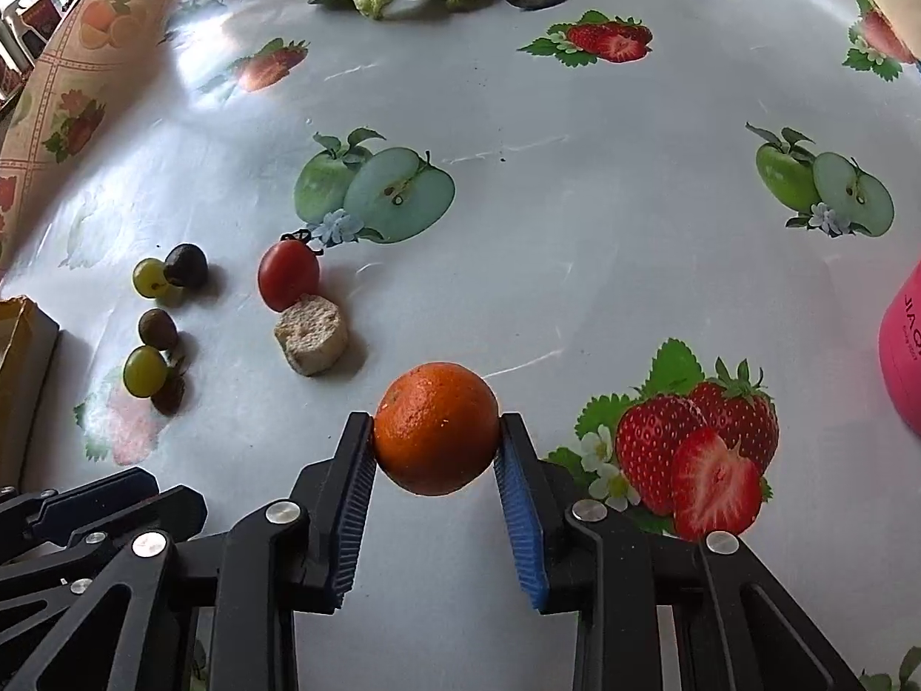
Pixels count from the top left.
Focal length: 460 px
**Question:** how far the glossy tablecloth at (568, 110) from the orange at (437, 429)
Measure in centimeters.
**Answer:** Straight line: 20.5 cm.

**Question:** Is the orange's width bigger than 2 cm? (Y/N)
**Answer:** Y

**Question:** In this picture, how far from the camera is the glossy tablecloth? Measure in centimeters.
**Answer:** Maybe 23.3 cm.

